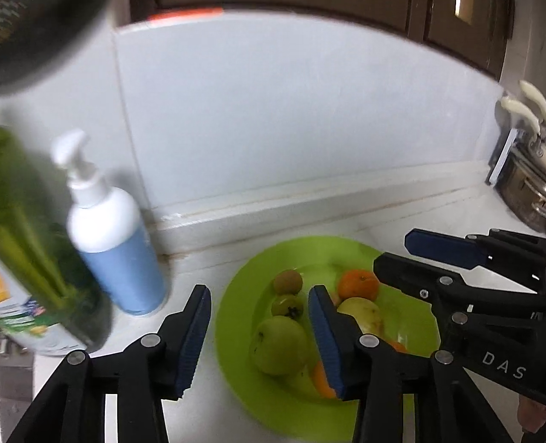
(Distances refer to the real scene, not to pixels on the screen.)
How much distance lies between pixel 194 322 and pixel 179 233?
0.667ft

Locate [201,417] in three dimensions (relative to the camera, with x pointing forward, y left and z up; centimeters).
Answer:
(16.8, 5.7, -16.4)

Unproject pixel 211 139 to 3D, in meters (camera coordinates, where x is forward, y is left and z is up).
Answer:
(0.236, 0.058, 0.078)

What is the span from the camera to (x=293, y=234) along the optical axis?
0.33 metres

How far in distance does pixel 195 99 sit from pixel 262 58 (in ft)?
0.23

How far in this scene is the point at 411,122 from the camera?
12.20 inches

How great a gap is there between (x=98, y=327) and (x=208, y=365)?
0.11 m

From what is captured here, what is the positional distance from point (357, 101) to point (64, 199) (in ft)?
1.09

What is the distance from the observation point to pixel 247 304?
239 millimetres

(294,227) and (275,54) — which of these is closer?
(275,54)

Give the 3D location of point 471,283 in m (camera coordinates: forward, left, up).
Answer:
(0.282, -0.279, -0.085)

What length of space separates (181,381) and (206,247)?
245 millimetres

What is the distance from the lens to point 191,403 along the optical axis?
0.578 feet

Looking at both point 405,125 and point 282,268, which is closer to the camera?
point 282,268

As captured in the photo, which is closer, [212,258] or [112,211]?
[112,211]

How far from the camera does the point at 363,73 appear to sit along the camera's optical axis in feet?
0.79

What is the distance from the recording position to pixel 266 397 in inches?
6.88

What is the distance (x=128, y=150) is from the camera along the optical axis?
0.21m

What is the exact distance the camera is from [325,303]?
4.09 inches

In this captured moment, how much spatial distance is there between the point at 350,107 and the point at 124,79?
22.9 centimetres

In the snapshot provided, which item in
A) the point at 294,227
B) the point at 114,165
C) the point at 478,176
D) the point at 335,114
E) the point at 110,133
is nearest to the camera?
the point at 110,133

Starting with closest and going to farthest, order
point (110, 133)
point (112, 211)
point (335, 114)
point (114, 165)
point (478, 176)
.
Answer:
1. point (112, 211)
2. point (110, 133)
3. point (114, 165)
4. point (335, 114)
5. point (478, 176)

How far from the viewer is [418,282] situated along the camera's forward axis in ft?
0.38
